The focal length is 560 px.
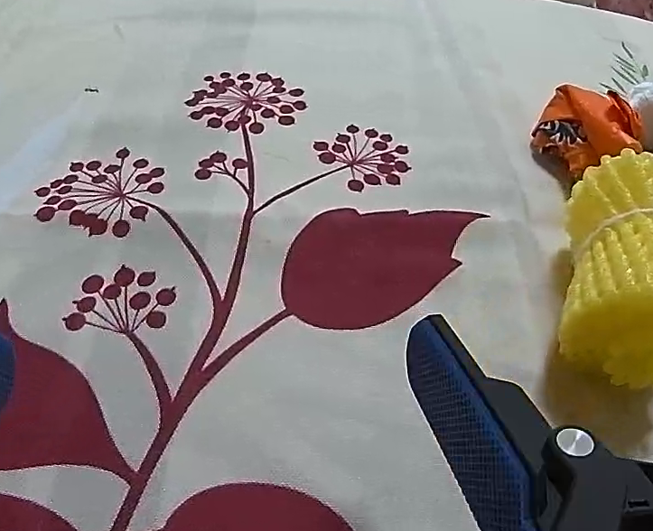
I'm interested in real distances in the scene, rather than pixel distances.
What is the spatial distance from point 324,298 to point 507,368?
0.214 ft

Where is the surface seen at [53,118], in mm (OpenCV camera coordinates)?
(-127, -68, 231)

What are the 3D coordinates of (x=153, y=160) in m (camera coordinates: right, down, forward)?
(-0.072, -0.043, 0.219)

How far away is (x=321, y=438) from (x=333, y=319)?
0.136 feet

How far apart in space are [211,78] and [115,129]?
61mm

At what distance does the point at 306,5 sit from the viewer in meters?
0.327

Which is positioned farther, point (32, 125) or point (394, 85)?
point (394, 85)

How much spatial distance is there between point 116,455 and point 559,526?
0.117 metres

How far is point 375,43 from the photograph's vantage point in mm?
301

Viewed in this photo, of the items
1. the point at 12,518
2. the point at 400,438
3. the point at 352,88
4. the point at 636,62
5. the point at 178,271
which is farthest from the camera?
the point at 636,62

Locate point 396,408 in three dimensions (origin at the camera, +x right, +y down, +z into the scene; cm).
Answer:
(2.2, 4.2, 16.1)

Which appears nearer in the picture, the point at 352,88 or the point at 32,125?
the point at 32,125

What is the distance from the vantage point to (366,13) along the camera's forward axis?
0.327m

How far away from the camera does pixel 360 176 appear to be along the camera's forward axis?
224 mm

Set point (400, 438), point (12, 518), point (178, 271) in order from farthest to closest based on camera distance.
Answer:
point (178, 271)
point (400, 438)
point (12, 518)

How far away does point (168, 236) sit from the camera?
0.192m

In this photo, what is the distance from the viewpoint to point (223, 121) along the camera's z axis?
0.240 metres

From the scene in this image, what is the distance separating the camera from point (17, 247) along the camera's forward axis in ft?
0.588

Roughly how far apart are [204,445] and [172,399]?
0.057 feet

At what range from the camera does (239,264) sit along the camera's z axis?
0.188m

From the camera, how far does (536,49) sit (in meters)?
0.319

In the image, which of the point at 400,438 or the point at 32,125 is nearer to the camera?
the point at 400,438

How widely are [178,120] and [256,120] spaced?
3.5 centimetres
